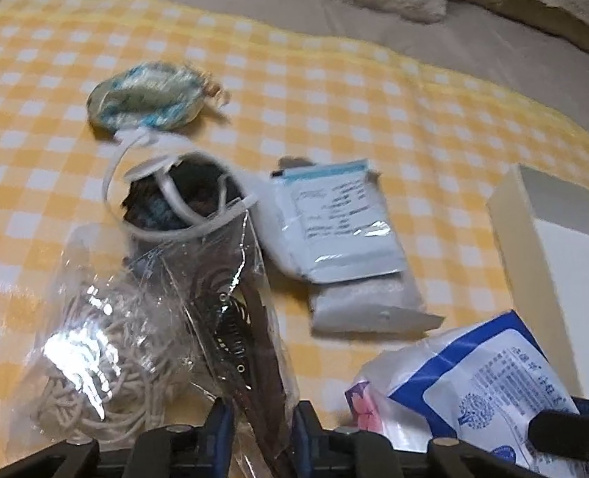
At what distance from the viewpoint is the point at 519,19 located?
0.773 meters

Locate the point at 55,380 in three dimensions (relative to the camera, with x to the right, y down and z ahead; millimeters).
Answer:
(-99, 56, 164)

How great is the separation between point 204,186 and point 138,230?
39 mm

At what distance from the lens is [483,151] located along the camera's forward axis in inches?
16.77

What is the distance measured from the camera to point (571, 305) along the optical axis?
32.4cm

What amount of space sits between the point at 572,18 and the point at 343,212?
0.856 m

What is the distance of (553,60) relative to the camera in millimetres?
697

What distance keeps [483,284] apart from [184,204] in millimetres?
226

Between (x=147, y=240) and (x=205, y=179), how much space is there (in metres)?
0.040

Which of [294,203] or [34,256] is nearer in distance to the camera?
[34,256]

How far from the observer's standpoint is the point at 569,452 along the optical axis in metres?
0.146

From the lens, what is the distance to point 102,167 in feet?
0.942

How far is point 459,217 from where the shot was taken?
35.8cm

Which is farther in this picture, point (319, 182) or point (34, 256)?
point (319, 182)

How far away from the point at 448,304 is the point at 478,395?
0.129 metres

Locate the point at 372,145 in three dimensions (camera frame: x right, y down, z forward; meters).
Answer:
(0.067, -0.082, 0.386)

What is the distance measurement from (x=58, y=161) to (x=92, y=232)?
7.0cm

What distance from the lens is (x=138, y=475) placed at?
2.89 inches

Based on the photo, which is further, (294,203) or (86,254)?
(294,203)

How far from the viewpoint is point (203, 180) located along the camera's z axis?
0.218 meters

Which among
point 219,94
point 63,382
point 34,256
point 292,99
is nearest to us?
point 63,382

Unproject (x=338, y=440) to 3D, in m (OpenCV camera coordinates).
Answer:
(0.011, 0.047, 0.100)

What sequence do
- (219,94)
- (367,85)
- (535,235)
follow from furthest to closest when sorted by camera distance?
(367,85)
(219,94)
(535,235)
